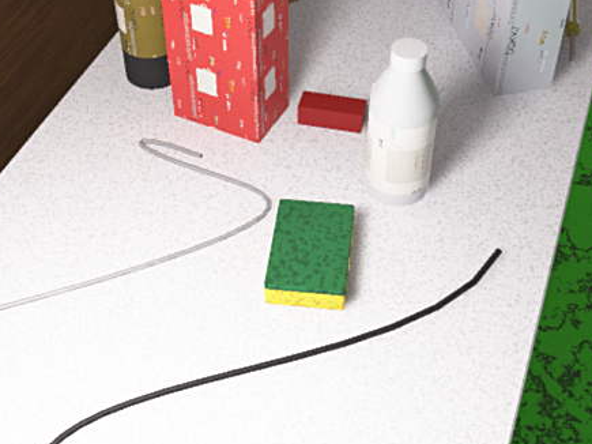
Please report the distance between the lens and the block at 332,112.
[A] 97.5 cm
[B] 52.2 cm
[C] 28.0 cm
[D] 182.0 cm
A
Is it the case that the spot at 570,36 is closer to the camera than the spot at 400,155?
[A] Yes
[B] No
B
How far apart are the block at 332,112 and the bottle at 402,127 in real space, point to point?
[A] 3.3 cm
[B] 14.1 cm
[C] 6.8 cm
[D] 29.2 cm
B
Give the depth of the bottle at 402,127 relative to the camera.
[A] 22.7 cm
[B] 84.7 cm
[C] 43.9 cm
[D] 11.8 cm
B
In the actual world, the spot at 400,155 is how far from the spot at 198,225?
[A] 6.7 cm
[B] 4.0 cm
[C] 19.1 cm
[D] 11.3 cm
C
